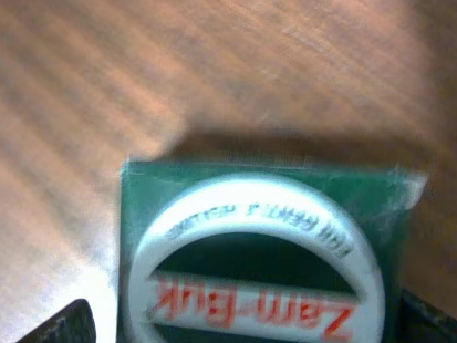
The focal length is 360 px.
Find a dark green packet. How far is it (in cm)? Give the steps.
Position in the image: (239, 293)
Edges: (120, 273), (399, 282)
Size in the image = √((399 − 120)² + (282 − 273)²) = 279 px
Actual size ≈ 6.2 cm
Depth = focal length × actual size / size in the image = 360 × 6.2 / 279 = 8.0 cm
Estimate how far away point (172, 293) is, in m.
0.080
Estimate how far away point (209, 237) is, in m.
0.077
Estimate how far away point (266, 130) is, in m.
0.100
